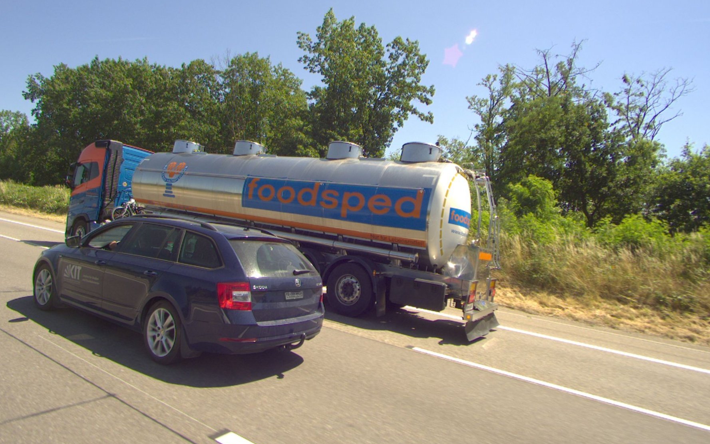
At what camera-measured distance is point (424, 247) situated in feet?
24.5

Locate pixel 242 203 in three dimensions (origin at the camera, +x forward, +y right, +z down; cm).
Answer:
(970, -279, -45)

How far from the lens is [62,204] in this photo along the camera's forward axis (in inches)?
1230

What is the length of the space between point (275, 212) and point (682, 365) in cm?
875

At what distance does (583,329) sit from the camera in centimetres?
1063

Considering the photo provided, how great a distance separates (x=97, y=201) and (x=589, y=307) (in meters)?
16.1

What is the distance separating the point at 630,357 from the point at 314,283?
7.42 metres

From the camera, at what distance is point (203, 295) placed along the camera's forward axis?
3643 mm

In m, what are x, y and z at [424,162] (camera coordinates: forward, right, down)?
(8.13, 1.42, -1.17)

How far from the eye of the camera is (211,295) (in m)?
3.60

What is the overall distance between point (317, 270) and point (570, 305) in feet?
39.1

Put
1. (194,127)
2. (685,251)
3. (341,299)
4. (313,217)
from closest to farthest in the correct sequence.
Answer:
(341,299)
(313,217)
(685,251)
(194,127)

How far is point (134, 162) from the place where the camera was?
12742mm

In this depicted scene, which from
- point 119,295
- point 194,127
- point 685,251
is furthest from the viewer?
point 194,127

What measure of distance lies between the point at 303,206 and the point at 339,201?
949 millimetres

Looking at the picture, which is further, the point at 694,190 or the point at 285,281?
the point at 694,190

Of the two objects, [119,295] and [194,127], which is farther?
[194,127]

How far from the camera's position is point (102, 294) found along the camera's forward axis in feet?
14.7

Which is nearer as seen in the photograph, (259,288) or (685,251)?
(259,288)

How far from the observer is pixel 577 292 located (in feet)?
43.5

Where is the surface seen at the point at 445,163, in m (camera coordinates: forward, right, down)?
(7.93, 1.79, -1.12)

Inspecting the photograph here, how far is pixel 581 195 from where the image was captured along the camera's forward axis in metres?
23.5

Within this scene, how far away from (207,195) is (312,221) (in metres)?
3.47
